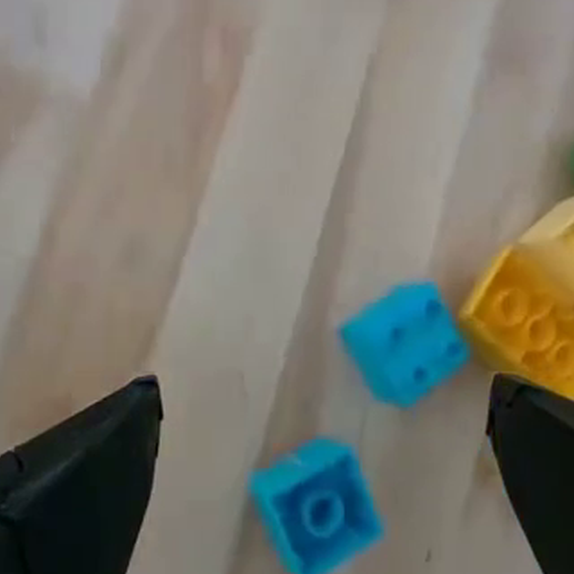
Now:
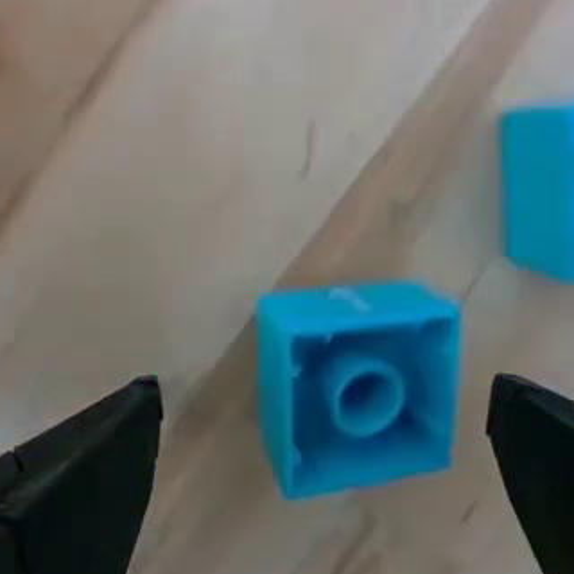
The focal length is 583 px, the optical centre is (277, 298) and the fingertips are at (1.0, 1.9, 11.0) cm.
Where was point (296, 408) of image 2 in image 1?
[288, 533]
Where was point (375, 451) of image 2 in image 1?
[341, 542]
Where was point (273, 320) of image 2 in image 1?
[258, 491]
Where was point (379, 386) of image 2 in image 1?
[328, 504]
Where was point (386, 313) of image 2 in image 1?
[315, 463]
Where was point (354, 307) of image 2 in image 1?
[298, 466]
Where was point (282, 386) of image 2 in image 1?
[276, 525]
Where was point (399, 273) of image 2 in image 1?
[319, 434]
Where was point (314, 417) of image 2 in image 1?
[300, 534]
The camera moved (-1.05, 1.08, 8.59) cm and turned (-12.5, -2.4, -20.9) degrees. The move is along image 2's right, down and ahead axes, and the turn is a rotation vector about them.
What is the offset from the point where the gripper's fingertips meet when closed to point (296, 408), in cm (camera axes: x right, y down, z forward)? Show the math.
Same point in image 1: (288, 533)
Lens distortion: small
Without the rotation = (288, 533) rotated by (12.5, 2.4, 20.9) degrees = (253, 391)
Disparity in x = 253 - 296 = -43 px
Pixels from centre = 253 - 277 = -24 px
Depth = (focal length * move right - pixels from centre * move ahead) / disparity = (583 * (-1.05) - (-24) * 8.59) / (-43) = (-612.15 - (-206.16)) / (-43) = -405.99 / (-43) = 9.4 cm
Right of the camera = (x - centre x) * depth / focal length = (296 - 277) * 9.4 / 583 = 0.3 cm
Down from the camera = (y - centre y) * depth / focal length = (408 - 298) * 9.4 / 583 = 1.8 cm
Offset = (right, down, depth) - fingertips = (0.3, 1.8, 9.4) - (1.0, 1.9, 11.0) = (-0.7, -0.1, -1.6) cm
Between the fingers? yes
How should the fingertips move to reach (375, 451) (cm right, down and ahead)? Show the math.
Same point in image 1: (341, 542)
Lens distortion: small
Without the rotation = (341, 542) rotated by (12.5, 2.4, 20.9) degrees = (297, 416)
Disparity in x = 297 - 375 = -78 px
Pixels from centre = 297 - 277 = 20 px
Depth = (focal length * move right - pixels from centre * move ahead) / disparity = (583 * (-1.05) - 20 * 8.59) / (-78) = (-612.15 - 171.8) / (-78) = -783.95 / (-78) = 10.1 cm
Right of the camera = (x - centre x) * depth / focal length = (375 - 277) * 10.1 / 583 = 1.7 cm
Down from the camera = (y - centre y) * depth / focal length = (451 - 298) * 10.1 / 583 = 2.7 cm
Offset = (right, down, depth) - fingertips = (1.7, 2.7, 10.1) - (1.0, 1.9, 11.0) = (0.7, 0.8, -0.9) cm
Between the fingers? yes
